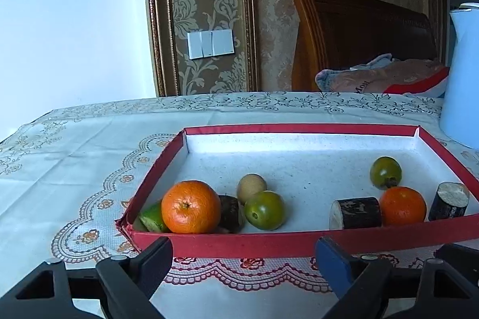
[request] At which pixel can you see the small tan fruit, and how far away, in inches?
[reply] (251,186), 10.6 inches
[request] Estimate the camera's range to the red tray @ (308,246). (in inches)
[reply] approximately 8.3 inches
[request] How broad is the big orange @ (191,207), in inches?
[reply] approximately 1.7 inches
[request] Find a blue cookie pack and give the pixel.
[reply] not in the image
